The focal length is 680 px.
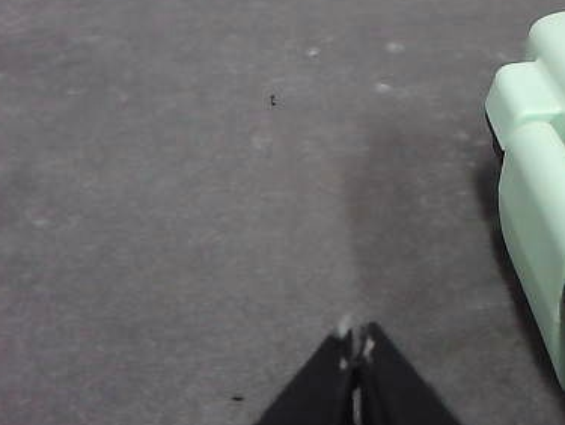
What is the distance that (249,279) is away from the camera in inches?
12.38

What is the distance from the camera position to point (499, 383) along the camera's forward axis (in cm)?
25.3

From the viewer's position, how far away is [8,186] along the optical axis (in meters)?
0.396

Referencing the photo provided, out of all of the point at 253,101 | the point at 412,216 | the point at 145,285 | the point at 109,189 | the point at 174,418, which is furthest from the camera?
the point at 253,101

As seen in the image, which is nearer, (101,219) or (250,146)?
(101,219)

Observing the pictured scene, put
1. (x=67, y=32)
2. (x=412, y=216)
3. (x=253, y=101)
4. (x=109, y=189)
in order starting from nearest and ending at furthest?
(x=412, y=216), (x=109, y=189), (x=253, y=101), (x=67, y=32)

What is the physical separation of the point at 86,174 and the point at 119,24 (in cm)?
24.0

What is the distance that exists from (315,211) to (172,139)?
4.67 inches

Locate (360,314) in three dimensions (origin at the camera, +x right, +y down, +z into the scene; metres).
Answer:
(0.033, 0.043, 0.291)

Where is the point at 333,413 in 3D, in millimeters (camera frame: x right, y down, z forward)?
(7, 26, 91)

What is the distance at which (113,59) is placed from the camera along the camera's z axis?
533mm

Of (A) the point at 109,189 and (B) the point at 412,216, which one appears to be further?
(A) the point at 109,189

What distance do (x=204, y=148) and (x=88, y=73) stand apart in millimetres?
153

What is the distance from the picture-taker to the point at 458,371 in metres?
0.260

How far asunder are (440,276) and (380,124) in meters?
0.144

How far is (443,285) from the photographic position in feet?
0.982

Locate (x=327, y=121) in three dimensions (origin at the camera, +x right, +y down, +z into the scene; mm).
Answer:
(28, -58, 429)

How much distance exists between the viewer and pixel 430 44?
20.35 inches

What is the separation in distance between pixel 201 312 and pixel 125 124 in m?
0.186

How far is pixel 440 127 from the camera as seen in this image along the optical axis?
0.411m

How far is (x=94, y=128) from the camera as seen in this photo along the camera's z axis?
44.2cm

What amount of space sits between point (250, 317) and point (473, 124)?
200 mm

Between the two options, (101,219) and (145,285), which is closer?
(145,285)
